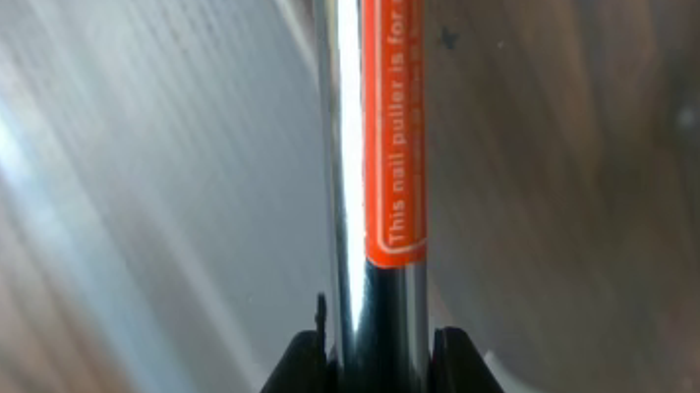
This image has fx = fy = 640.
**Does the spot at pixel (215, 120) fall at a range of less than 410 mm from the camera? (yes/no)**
Yes

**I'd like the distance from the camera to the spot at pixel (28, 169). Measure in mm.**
193 mm

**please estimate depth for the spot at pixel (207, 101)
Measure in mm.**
177 mm

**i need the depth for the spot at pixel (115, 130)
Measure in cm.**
18.4 cm

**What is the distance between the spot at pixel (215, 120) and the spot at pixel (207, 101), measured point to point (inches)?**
0.2 in

